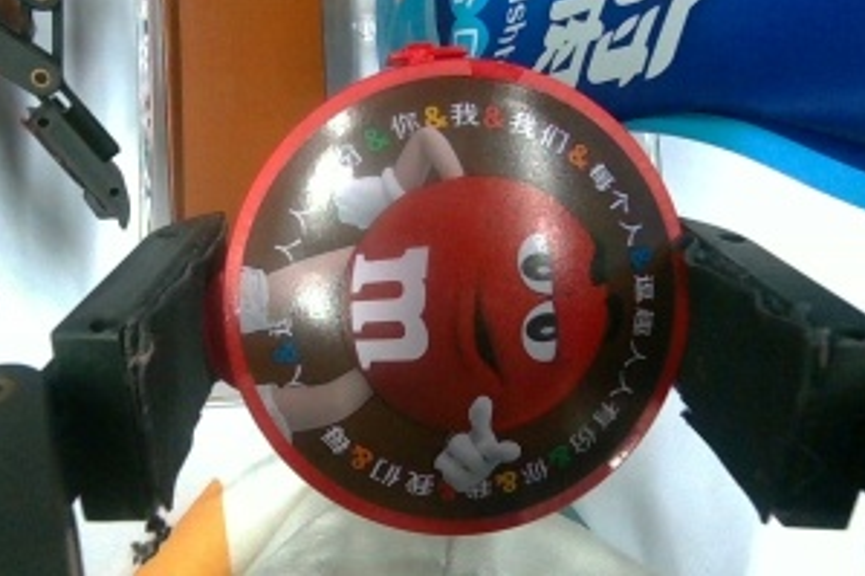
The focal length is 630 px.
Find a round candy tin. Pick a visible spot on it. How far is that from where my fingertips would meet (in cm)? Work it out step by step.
Where the fingertips would meet: pixel (425, 264), depth ≈ 11.2 cm
Round candy tin: pixel (455, 290), depth ≈ 8.7 cm
Forward = object depth - fingertip depth = 8.7 - 11.2 = -2.5 cm
Right of the fingertips ≈ 0.2 cm
Down from the fingertips ≈ 0.2 cm
Total distance = √(forward² + right² + down²) = √((-2.5)² + 0.2² + 0.2²) = 2.5 cm
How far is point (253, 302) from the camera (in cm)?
8.5
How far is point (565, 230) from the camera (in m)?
0.087
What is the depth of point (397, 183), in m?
0.085
